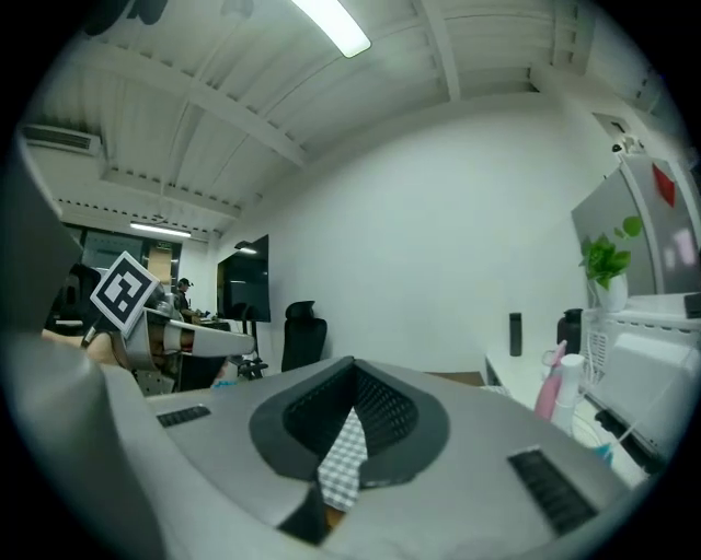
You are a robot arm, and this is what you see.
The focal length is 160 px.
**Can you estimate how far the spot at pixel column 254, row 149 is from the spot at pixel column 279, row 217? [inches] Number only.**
34.4

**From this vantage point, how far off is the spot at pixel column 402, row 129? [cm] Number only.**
108.4

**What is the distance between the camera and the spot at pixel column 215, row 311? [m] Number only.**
2.831

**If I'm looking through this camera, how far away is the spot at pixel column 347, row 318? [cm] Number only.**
121.7

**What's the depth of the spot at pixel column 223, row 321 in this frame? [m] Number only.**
2.585

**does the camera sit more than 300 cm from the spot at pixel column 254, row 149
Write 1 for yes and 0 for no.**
0

